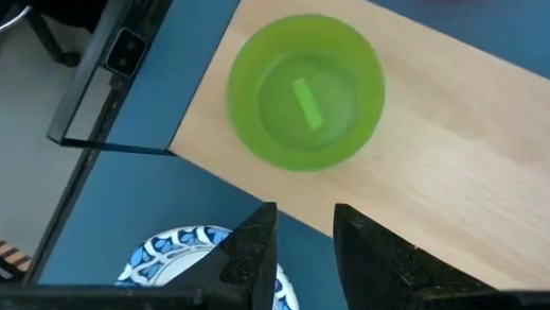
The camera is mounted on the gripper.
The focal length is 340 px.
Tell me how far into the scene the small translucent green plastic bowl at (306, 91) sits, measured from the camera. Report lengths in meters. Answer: 0.303 m
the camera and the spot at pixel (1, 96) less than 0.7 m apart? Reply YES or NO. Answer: NO
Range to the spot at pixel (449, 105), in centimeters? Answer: 29.3 cm
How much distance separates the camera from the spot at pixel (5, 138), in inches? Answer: 49.6 in
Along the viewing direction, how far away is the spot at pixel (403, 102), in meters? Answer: 0.298 m
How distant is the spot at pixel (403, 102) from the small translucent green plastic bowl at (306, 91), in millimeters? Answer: 84 mm
